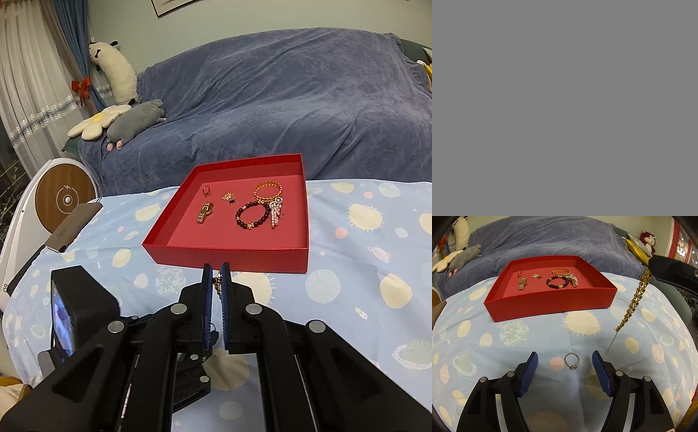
The camera sees the surface at <635, 311> at a depth of 216 millimeters.
The estimated depth of the surface at <489, 309> from the camera is 134 millimeters.
The straight-line distance between the surface at <574, 240> and the surface at <554, 249> is 416 millimeters.
Depth-wise, of the surface at <574, 240> and the surface at <575, 403>, the nearer is the surface at <575, 403>.
In camera coordinates, the surface at <554, 249> has a depth of 591 millimeters.
From the viewpoint of this photo, the surface at <567, 297> is 163 millimeters away.
The distance between the lens and the surface at <569, 327> is 168 millimeters.
The surface at <489, 309> and the surface at <575, 403> are 187 millimeters apart.
